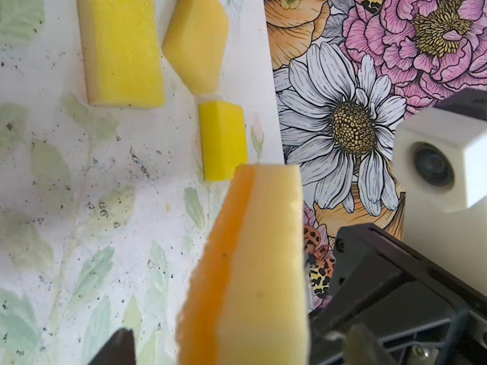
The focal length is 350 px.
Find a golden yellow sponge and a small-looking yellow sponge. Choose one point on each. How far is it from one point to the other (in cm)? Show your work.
Golden yellow sponge: at (200, 23), depth ≈ 37.4 cm
Small-looking yellow sponge: at (221, 116), depth ≈ 39.8 cm
Gap across the image ≈ 9.3 cm
Depth gap = 39.8 − 37.4 = 2.4 cm
Total distance = √(gap across the image² + depth gap²) = √(9.3² + 2.4²) = 9.6 cm
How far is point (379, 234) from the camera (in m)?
0.201
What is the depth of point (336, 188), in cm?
73.5
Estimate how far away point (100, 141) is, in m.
0.264
